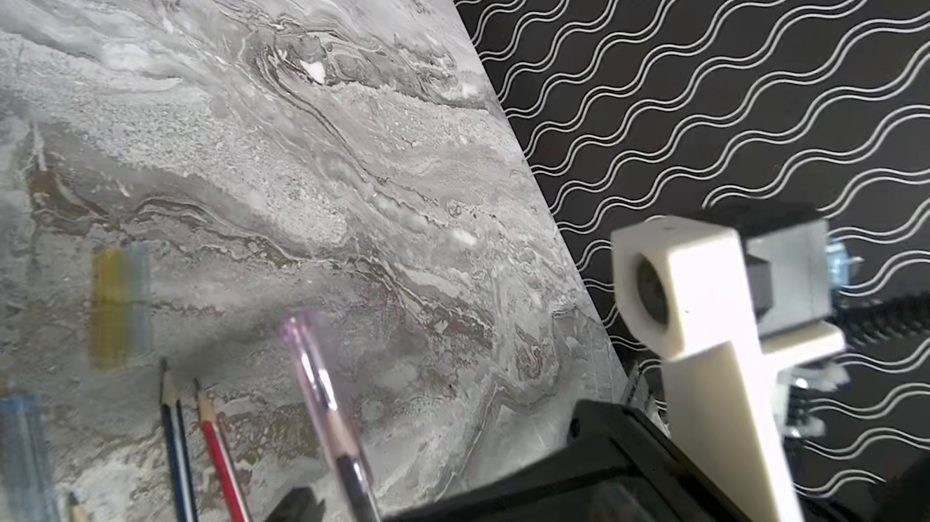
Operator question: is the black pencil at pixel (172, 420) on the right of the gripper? No.
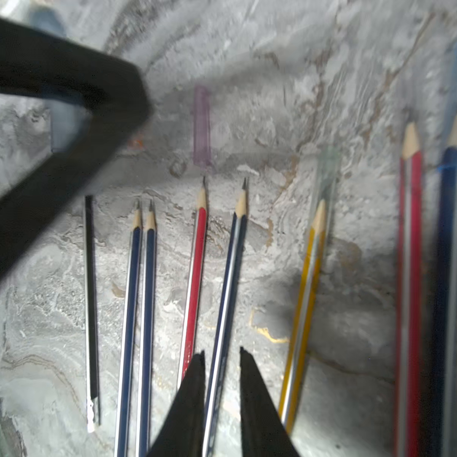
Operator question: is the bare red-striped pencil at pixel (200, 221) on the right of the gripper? No.
